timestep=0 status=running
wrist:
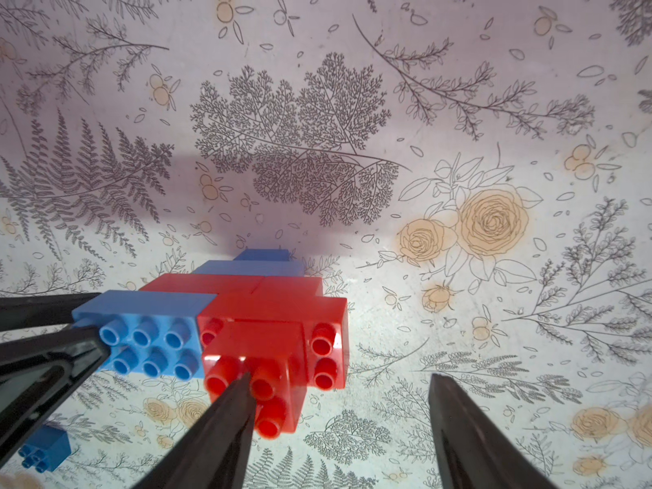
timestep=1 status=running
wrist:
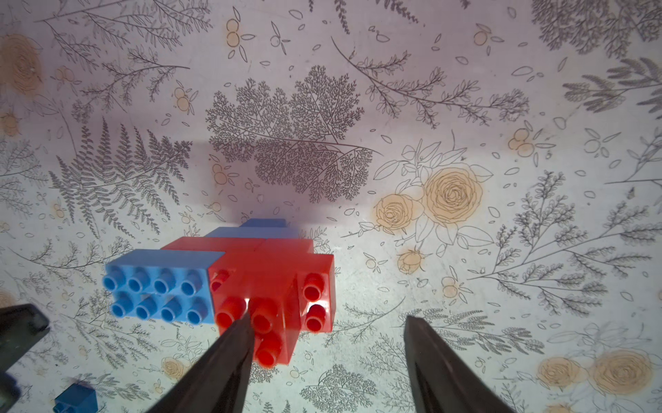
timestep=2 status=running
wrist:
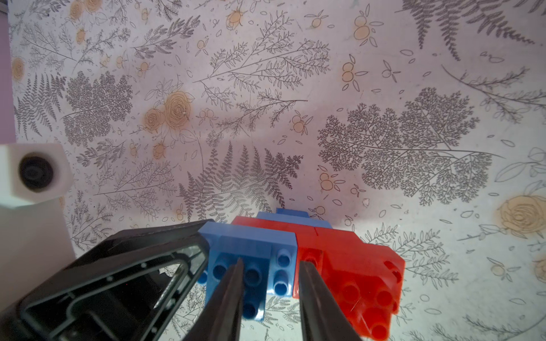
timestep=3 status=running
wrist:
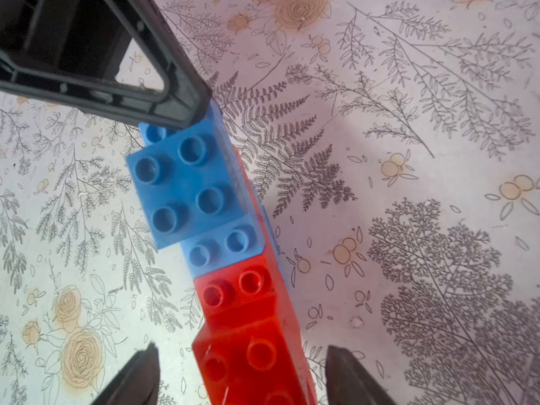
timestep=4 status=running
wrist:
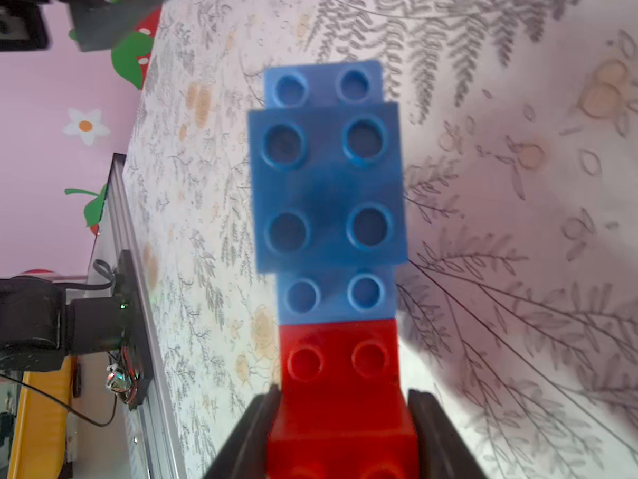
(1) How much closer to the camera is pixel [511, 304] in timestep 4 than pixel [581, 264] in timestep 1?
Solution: 4.0 cm.
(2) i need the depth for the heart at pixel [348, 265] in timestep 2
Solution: 10.1 cm.
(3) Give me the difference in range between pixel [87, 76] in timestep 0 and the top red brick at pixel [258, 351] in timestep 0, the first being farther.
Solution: 8.0 cm.
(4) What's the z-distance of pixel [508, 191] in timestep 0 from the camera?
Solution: 14.8 cm.
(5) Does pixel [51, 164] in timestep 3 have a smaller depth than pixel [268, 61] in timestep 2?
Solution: No.
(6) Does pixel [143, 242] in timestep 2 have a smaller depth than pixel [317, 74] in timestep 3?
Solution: Yes.
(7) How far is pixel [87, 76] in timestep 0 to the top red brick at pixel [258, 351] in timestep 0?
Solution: 19.8 cm.
